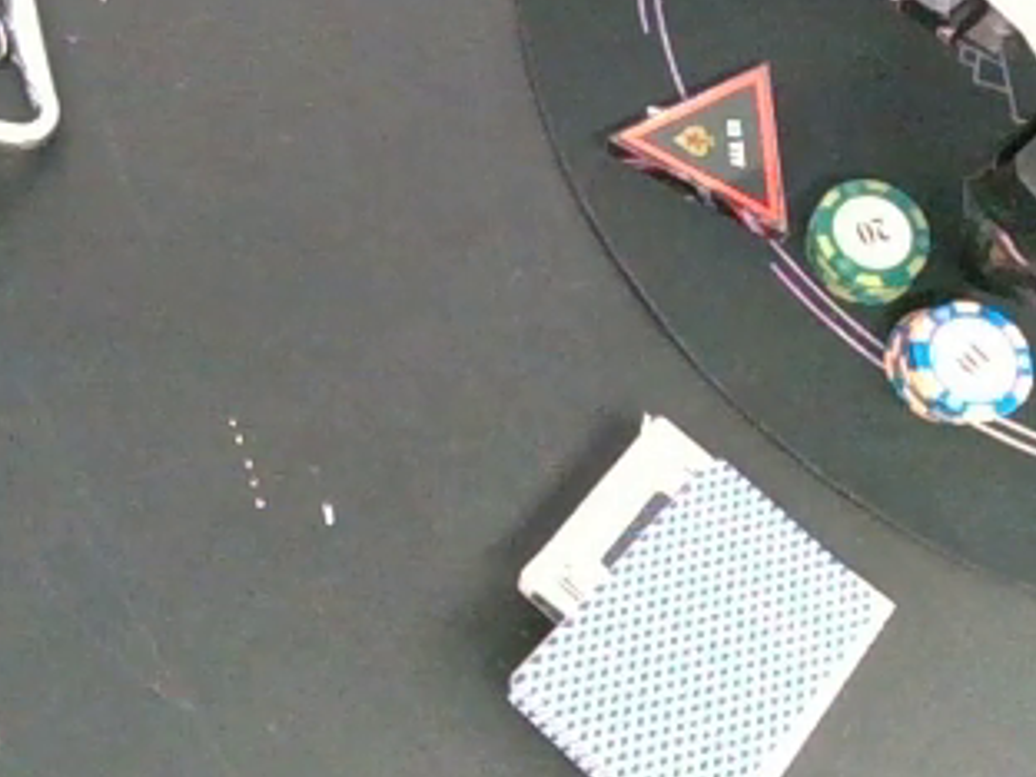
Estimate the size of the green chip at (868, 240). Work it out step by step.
Real size: about 4.3 cm
Endpoints: (868, 180), (868, 303)
Apparent size = 303 - 180 = 123 px
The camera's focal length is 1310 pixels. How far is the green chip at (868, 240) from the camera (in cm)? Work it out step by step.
Distance = focal length * real size / apparent size = 1310 * 4.3 / 123 = 45.8 cm
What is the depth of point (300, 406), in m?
0.405
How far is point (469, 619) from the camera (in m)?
0.383
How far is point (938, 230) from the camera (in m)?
0.460
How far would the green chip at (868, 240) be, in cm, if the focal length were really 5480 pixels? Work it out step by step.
Distance = focal length * real size / apparent size = 5480 * 4.3 / 123 = 191.6 cm
